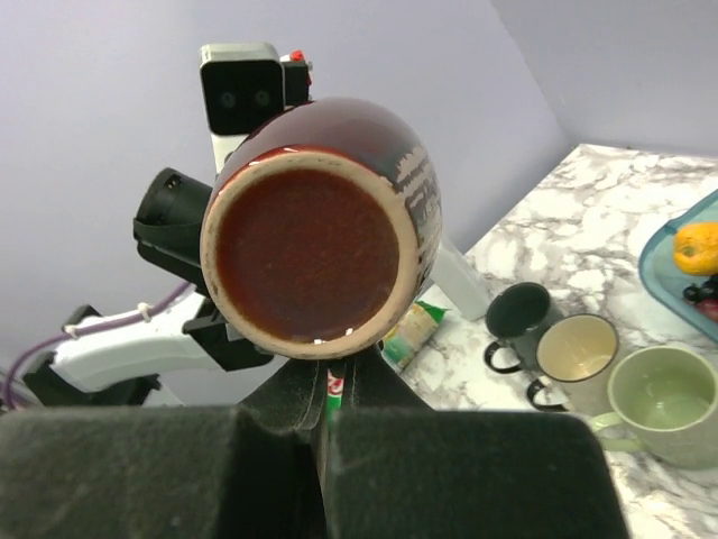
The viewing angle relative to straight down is 64 degrees.
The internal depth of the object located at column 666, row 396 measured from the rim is 8.7 centimeters.
